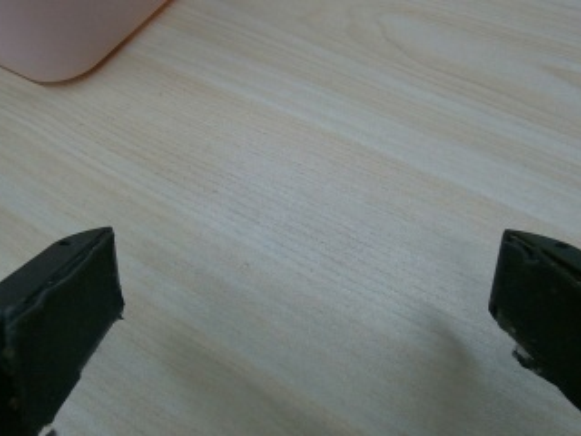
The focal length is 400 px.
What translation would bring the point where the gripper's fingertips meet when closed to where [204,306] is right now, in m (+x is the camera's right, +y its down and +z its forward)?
(-0.028, 0.019, 0.000)

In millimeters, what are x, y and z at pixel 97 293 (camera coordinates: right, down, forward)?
(-37, 14, 73)

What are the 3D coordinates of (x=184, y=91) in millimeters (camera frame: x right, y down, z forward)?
(-42, -50, 153)

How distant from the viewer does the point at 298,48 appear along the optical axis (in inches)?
6.46

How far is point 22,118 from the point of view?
14.7 cm

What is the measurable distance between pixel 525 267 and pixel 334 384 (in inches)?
2.11

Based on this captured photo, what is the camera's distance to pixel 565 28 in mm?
169

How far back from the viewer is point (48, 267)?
0.065 meters

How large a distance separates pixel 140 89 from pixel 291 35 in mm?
67

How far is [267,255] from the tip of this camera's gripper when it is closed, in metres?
0.013

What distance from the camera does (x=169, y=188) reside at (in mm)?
132

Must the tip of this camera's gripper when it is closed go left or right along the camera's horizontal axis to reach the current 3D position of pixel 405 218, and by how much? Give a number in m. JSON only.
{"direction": "right", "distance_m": 0.033}

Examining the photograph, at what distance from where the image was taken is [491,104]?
0.149 m

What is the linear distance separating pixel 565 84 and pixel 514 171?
0.162ft

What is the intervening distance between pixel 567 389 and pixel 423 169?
0.078 meters

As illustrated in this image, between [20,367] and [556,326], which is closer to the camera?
[20,367]

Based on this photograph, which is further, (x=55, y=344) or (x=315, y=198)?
(x=315, y=198)

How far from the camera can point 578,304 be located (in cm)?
6.9

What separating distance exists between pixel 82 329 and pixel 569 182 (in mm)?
147

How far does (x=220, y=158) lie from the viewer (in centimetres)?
13.7

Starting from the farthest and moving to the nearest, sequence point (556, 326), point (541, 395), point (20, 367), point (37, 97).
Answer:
1. point (37, 97)
2. point (541, 395)
3. point (556, 326)
4. point (20, 367)

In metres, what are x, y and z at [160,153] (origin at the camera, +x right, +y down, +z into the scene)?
(-0.047, -0.023, 0.139)

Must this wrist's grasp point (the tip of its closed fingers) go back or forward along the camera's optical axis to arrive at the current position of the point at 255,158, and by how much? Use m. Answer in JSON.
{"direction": "forward", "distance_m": 0.025}

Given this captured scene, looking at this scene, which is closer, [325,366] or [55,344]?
[55,344]

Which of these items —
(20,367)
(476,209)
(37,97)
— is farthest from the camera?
(37,97)

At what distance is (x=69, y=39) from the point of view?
139 millimetres

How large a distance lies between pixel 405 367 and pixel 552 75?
128 millimetres
